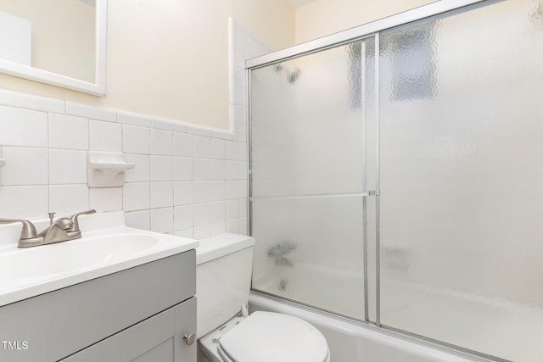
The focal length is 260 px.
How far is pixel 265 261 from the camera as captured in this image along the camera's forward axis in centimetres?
170

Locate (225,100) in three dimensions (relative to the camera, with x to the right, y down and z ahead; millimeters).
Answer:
(-272, -475, 1562)

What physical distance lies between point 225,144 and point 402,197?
38.5 inches

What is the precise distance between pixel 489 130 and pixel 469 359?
0.95m

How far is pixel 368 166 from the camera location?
133 centimetres

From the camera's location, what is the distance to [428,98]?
119 cm

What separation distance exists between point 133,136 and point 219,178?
20.6 inches

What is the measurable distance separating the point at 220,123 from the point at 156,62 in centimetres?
45

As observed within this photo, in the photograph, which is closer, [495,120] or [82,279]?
[82,279]

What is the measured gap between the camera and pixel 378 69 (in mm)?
1291

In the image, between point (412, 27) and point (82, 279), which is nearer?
point (82, 279)

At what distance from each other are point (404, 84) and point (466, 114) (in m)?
0.29

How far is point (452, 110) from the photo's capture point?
1146 millimetres

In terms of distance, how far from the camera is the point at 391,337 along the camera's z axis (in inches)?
48.1

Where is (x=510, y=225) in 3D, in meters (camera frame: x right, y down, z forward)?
(0.96, 0.18, 1.06)

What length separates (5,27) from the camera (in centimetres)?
80

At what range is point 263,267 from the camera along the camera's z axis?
1.70 meters

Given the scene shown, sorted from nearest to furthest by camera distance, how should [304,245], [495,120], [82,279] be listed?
[82,279]
[495,120]
[304,245]

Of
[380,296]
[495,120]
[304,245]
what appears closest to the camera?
[495,120]

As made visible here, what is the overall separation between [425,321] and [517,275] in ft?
1.37

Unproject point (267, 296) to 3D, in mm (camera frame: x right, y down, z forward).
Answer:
(-24, 717, 1646)

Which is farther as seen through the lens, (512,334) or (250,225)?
(250,225)

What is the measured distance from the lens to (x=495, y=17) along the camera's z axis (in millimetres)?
1064
